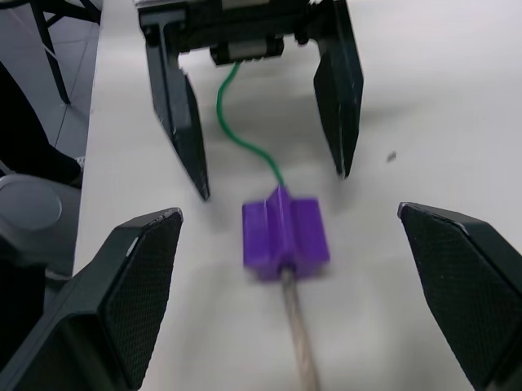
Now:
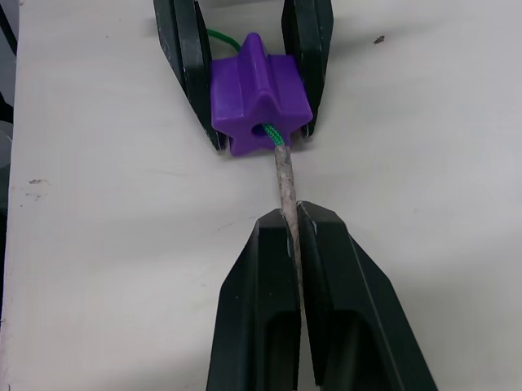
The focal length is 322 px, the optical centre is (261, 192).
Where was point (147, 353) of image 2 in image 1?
out of view
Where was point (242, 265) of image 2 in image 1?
on the gripper
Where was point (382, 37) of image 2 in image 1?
[394, 151]
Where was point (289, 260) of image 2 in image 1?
on the gripper
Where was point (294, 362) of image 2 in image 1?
on the gripper
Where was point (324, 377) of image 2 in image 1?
on the gripper
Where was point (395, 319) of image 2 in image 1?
on the gripper
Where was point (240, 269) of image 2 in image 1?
on the gripper
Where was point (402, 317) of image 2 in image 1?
on the gripper
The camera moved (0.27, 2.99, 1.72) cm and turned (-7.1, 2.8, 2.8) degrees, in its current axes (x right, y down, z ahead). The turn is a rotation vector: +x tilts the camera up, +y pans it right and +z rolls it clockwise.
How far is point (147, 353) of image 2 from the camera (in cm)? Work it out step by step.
Same point in image 1: out of view, so can't triangulate
Depth by eye: about 9.5 cm
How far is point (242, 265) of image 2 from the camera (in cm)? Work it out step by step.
Same point in image 1: it moves with the camera, so can't triangulate
Depth by eye: about 7.2 cm
